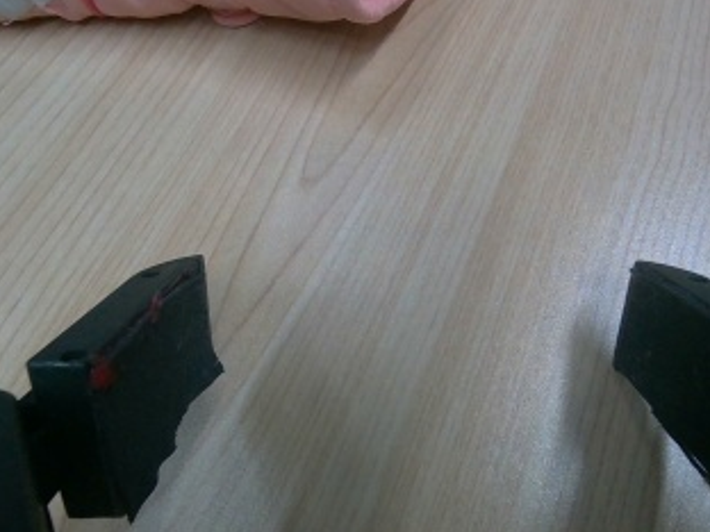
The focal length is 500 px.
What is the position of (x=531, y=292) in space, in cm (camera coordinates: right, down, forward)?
(4.0, 0.6, 11.0)

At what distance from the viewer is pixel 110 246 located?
0.439 feet

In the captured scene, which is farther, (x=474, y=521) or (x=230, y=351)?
(x=230, y=351)

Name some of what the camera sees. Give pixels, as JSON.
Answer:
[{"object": "pink glove cuff", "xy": [230, 7]}]

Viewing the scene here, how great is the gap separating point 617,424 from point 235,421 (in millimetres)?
79

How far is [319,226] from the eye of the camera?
4.96 inches

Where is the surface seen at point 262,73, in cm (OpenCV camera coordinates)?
(-2.8, -5.9, 15.4)

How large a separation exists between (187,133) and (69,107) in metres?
0.046

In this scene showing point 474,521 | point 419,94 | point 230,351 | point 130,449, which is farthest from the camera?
point 419,94

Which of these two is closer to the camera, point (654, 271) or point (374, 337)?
point (654, 271)

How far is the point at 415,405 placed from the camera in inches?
4.06

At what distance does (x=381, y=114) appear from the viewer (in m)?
0.139

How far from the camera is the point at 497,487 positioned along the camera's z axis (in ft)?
0.308

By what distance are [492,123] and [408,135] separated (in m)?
0.023

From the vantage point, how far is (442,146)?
131mm

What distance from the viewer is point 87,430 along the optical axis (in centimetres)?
6.4

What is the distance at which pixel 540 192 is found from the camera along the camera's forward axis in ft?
0.395

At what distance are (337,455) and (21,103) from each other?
15.5cm
